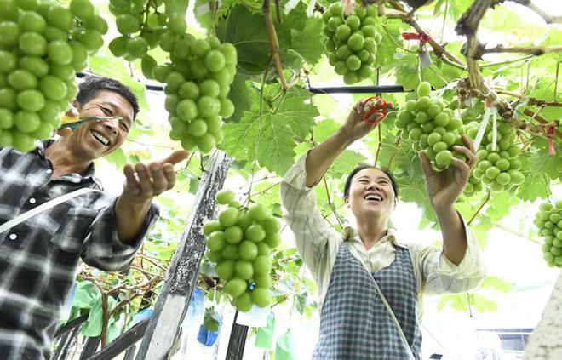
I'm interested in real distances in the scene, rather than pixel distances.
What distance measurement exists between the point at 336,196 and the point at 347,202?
706 millimetres

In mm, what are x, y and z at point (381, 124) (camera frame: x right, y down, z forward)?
(406, -223, 1734)

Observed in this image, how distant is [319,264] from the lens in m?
1.74

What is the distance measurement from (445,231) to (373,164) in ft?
2.14

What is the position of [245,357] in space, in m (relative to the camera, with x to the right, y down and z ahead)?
(-0.49, 2.43, 5.93)

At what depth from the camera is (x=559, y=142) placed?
1.47 meters

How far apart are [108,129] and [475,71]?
4.02 feet

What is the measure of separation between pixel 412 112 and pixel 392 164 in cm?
80

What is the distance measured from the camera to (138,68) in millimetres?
1983

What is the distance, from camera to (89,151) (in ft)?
5.26

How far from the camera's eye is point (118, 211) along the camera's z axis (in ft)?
4.16

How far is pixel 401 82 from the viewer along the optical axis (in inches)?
57.7

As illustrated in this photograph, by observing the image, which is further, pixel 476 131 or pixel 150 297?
pixel 150 297

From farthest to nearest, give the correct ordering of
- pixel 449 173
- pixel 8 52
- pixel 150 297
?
pixel 150 297
pixel 449 173
pixel 8 52

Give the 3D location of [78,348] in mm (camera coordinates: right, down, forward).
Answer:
(-3085, 2572, 6582)

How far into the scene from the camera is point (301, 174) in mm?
1396

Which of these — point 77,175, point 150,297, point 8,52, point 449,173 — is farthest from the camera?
point 150,297

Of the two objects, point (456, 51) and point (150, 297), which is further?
point (150, 297)

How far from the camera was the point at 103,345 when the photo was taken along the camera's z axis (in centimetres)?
303

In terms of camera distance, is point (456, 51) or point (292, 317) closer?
point (456, 51)

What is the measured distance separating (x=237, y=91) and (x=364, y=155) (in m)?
1.04

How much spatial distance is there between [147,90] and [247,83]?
100 centimetres

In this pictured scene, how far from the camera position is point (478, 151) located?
1.32 meters
